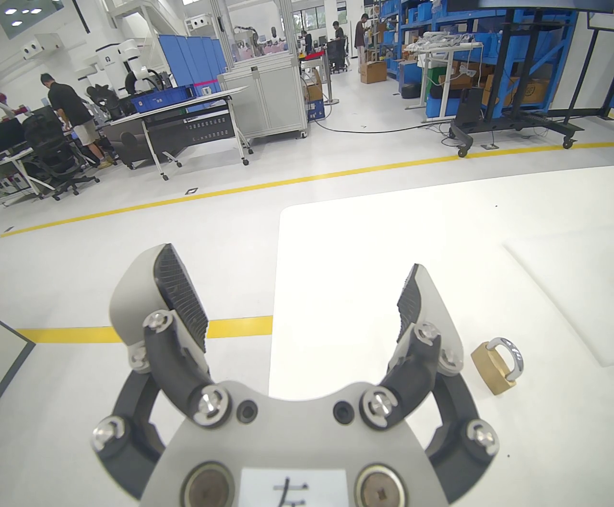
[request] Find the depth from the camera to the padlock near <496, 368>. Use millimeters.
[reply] 210 millimeters.
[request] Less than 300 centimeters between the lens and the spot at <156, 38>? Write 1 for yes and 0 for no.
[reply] 0
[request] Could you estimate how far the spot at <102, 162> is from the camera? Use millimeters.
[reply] The depth is 4141 millimeters.
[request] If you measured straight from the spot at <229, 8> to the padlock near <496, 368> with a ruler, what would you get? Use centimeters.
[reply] That's roughly 382.2 centimeters.
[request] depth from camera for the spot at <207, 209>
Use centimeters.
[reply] Somewhere near 216.6 centimeters.
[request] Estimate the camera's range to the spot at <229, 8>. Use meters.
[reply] I'd estimate 2.441 meters.
